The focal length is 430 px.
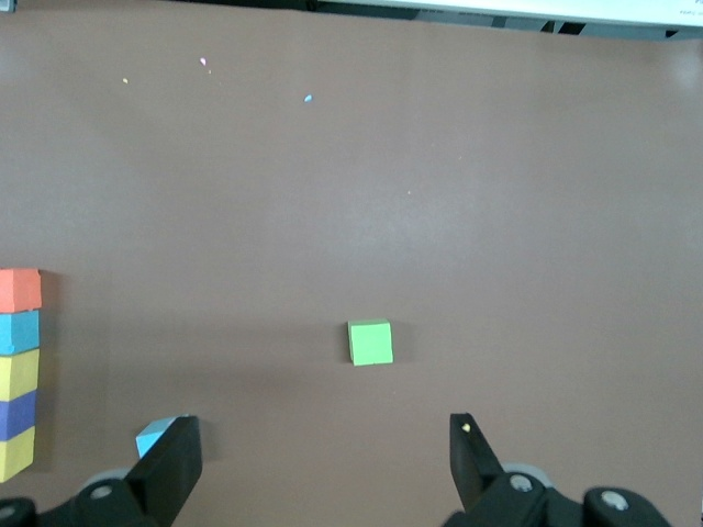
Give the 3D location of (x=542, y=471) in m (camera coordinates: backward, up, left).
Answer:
(-0.704, -0.345, -0.314)

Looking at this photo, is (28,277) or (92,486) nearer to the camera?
(92,486)

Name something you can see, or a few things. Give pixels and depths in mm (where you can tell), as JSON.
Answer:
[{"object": "green cube", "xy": [371, 343], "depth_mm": 631}, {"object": "loose blue cube", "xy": [155, 436]}]

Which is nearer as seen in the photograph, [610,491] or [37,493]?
[610,491]

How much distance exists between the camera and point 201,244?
67.5 cm

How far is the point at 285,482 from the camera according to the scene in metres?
0.686

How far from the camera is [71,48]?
662mm

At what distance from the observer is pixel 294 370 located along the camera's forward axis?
2.246ft

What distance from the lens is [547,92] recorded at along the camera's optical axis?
2.277 feet

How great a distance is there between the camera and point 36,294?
2.152ft

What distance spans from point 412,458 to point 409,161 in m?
0.484

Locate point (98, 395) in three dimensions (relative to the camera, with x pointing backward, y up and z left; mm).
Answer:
(-672, -209, 408)

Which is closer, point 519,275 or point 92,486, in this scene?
point 92,486

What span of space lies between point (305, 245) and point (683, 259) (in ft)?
2.076

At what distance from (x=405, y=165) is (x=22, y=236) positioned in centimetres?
61.8

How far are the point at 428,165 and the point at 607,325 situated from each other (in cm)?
40.2

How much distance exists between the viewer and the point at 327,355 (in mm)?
686

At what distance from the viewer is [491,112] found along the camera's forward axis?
69.1 centimetres
